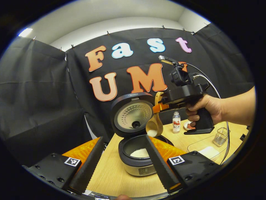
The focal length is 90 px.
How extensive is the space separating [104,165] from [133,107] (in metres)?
0.406

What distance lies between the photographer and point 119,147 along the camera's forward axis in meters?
0.342

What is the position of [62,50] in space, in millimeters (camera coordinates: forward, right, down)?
(801, -1029, -889)

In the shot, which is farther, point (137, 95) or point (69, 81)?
point (69, 81)

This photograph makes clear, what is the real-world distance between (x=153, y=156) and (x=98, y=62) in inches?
39.49

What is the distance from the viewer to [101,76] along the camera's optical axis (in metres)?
0.855

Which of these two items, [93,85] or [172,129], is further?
[93,85]

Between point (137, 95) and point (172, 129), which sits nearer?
point (137, 95)

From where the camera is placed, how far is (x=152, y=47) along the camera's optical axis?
74.9 cm

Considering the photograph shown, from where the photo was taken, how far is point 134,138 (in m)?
0.404

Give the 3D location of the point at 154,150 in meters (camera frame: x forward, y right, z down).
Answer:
(0.096, 0.030, 0.074)

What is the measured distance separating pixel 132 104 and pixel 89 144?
26.2 centimetres

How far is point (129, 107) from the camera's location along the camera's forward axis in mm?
357

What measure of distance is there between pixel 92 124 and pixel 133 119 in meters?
0.813

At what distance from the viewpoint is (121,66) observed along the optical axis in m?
0.813

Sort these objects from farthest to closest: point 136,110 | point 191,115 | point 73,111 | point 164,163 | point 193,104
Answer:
point 73,111 > point 136,110 > point 191,115 > point 193,104 > point 164,163

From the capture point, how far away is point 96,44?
806 mm

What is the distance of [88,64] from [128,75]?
506 millimetres

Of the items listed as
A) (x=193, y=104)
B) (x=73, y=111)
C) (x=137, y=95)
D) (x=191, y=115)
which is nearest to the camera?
(x=193, y=104)

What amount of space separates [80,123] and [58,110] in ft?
1.046

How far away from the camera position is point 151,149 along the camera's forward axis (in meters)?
0.105

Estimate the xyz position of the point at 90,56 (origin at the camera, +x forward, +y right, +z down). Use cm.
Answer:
(83.1, -46.7, -58.2)

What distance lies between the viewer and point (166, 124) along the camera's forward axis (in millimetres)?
812
